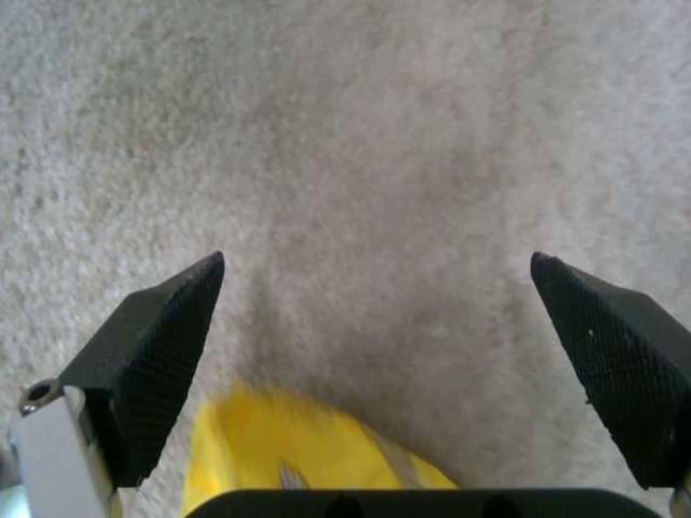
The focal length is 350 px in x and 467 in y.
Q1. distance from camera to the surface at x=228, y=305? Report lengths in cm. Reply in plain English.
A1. Relative to the camera, the surface at x=228, y=305 sits at a depth of 13.7 centimetres.

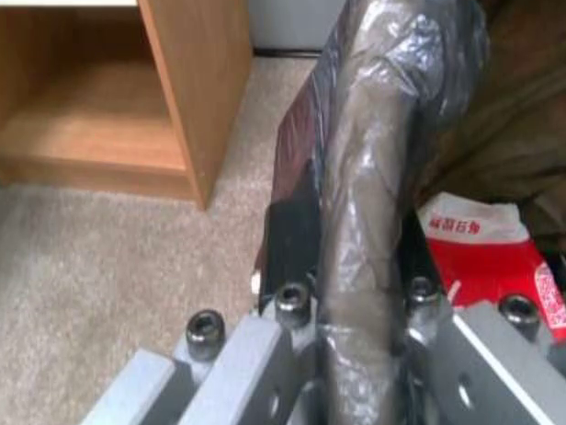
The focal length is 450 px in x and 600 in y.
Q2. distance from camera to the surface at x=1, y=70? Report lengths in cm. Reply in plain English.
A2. Relative to the camera, the surface at x=1, y=70 sits at a depth of 79.7 centimetres.

